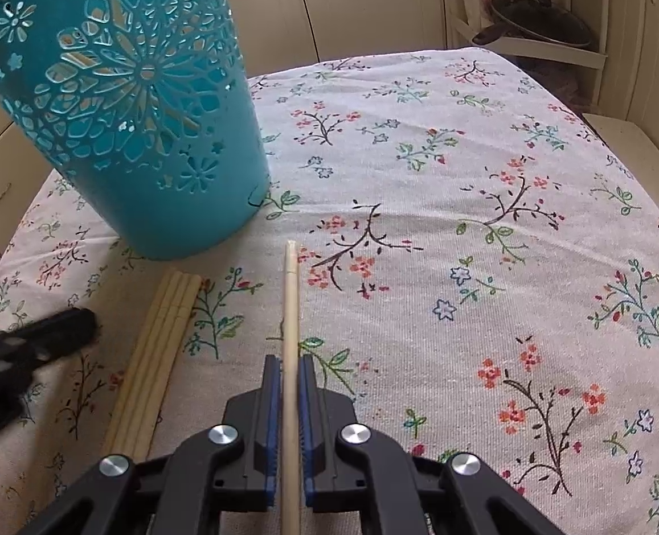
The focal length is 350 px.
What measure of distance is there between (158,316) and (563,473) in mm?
183

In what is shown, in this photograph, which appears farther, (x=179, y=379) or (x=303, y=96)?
(x=303, y=96)

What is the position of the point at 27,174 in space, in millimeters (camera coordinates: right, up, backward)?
(-1132, 377, -928)

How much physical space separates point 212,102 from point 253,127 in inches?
1.47

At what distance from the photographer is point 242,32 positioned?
81.0cm

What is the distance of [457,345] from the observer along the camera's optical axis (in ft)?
0.41

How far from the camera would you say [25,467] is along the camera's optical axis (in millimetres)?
105

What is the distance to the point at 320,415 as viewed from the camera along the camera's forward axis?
0.291ft

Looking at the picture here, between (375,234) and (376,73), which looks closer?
(375,234)

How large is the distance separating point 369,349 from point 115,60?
0.14 meters

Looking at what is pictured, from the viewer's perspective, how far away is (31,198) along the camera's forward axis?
0.96 metres

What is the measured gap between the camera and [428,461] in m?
0.07

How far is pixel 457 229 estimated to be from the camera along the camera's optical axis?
158 millimetres

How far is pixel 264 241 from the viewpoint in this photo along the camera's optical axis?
17.2cm

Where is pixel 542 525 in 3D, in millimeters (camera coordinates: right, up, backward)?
(44, -50, -45)

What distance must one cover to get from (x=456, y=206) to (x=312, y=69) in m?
0.22

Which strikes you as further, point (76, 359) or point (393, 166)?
point (393, 166)
